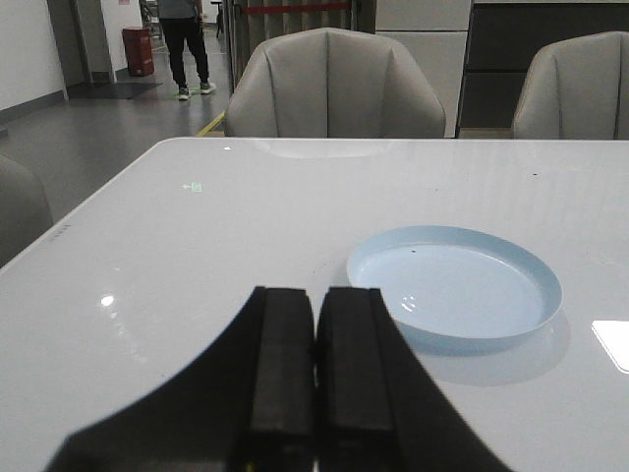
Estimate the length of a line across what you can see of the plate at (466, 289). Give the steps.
True size ≈ 18.3 cm
Edges: (347, 267), (557, 309)
Apparent size = √((557 − 347)² + (309 − 267)²) = 214 px
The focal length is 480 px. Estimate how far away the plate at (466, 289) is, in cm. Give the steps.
Depth = focal length × true size / apparent size = 480 × 18.3 / 214 = 41.0 cm
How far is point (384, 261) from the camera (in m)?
0.49
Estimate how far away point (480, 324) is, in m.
0.40
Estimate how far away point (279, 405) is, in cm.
7.6
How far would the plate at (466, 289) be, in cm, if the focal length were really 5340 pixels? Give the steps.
Depth = focal length × true size / apparent size = 5340 × 18.3 / 214 = 456.6 cm
